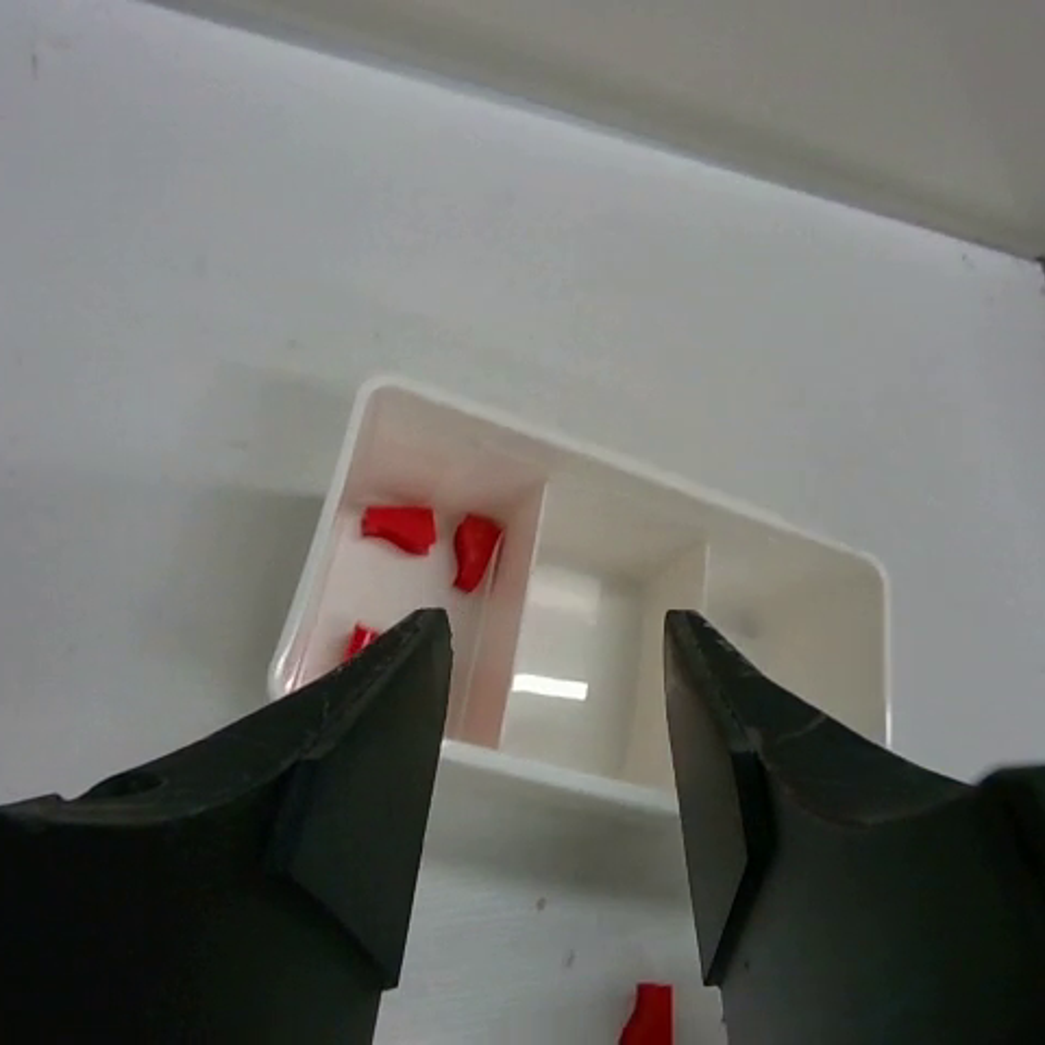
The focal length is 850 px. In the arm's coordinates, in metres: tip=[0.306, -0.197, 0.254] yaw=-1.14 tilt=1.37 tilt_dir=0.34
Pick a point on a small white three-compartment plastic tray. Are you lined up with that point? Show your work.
Small white three-compartment plastic tray: pixel (612, 543)
Spot straight below the gripper: (335, 818)
Error right in the image ≈ 0.110 m
Error up in the image ≈ 0.132 m
Image right, in the arm's axes = (cos(yaw), sin(yaw)) = (cos(-1.14), sin(-1.14)) = (0.418, -0.909)
Image up, in the arm's axes = (-sin(yaw), cos(yaw)) = (0.909, 0.418)
Move = error right × image right + error up × image up = 0.110 × (0.418, -0.909) + 0.132 × (0.909, 0.418) = (0.166, -0.045) m
Goal = tip + move = (0.306, -0.197) + (0.166, -0.045) = (0.472, -0.242) m
Distance to move = √(0.166² + (-0.045)²) = 0.172 m
Lined up (within 0.02 m)? 0.172 ≥ 0.02, so no
